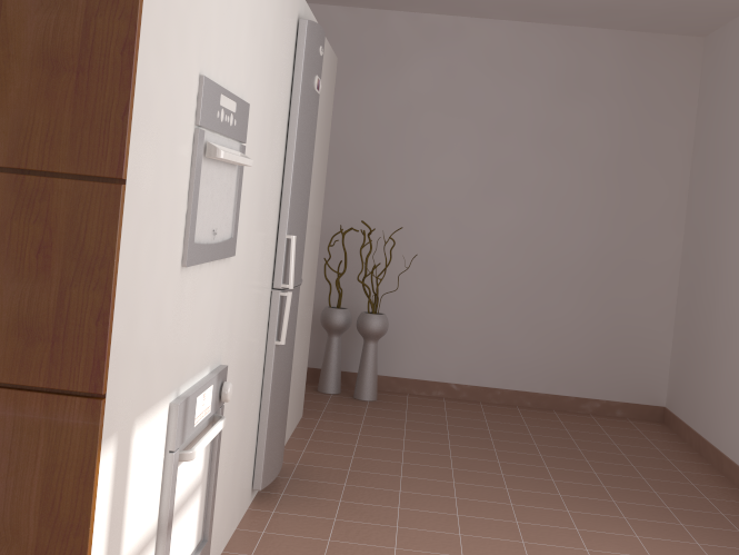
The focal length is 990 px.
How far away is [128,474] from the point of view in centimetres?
207

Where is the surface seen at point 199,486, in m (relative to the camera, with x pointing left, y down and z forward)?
(0.48, 0.58, 2.78)

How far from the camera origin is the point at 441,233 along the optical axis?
6.48 metres

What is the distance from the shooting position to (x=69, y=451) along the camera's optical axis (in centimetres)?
184

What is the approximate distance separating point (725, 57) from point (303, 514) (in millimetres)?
3800

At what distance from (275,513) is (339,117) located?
10.8 ft

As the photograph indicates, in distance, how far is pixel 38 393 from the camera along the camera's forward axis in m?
1.83

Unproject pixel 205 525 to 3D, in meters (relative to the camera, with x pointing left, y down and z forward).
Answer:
(0.48, 0.73, 2.93)

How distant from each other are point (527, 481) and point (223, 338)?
220 centimetres

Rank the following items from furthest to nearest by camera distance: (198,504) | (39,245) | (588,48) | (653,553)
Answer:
(588,48) > (653,553) > (198,504) > (39,245)

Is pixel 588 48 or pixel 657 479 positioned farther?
pixel 588 48

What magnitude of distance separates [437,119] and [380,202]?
66cm

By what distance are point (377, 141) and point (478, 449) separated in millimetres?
2258

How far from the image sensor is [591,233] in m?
6.43

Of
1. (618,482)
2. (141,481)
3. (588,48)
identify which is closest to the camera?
(141,481)

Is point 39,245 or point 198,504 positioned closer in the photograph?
point 39,245

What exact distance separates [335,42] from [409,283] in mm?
1659

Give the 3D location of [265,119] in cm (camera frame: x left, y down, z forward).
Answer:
(35, -53, 326)

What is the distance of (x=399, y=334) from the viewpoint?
6537 mm

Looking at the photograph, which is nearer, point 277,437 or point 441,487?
point 277,437

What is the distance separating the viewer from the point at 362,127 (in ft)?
21.2

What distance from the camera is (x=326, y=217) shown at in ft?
21.4

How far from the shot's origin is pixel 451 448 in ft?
16.9
